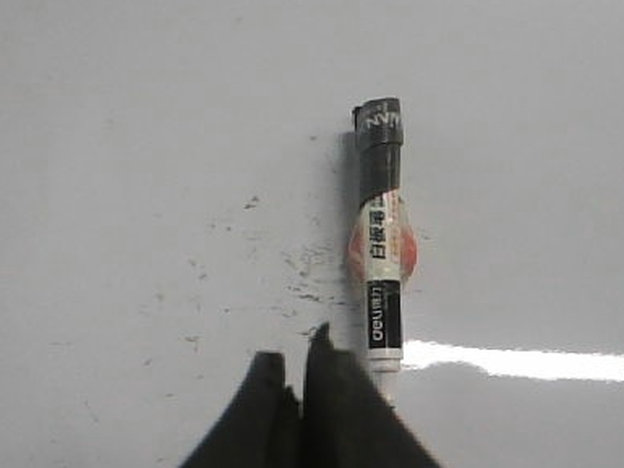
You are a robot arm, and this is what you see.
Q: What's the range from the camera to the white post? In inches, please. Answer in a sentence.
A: The camera can't see the white post from here.
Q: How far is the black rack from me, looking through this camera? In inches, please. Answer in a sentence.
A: No black rack in view, so I can't say.
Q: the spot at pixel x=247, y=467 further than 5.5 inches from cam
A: Nope
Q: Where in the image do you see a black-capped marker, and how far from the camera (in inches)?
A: x=381, y=248, 13.0 inches
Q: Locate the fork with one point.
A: I don't see the fork anywhere in the frame.
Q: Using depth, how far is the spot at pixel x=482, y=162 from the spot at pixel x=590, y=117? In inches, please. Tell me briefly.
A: Around 2.2 inches, point to point.
